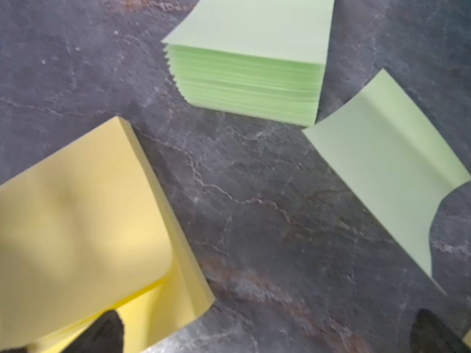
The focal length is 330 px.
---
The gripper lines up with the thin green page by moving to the right.
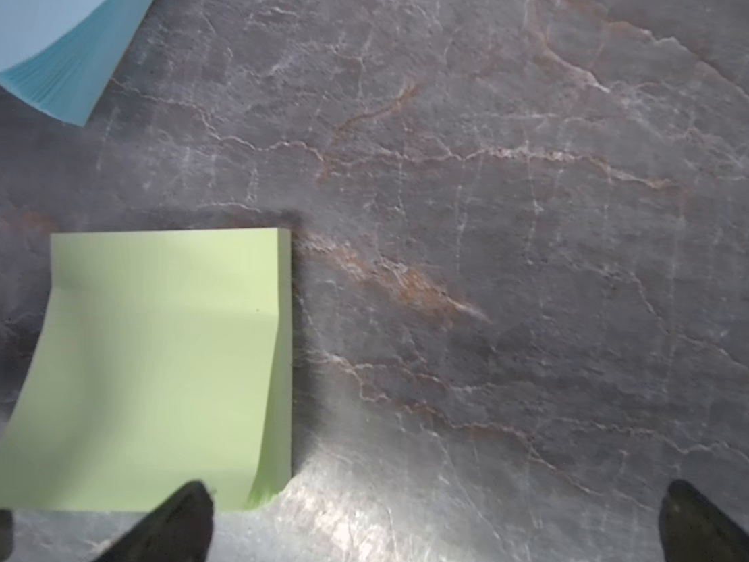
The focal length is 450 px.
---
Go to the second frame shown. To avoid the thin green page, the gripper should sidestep right.
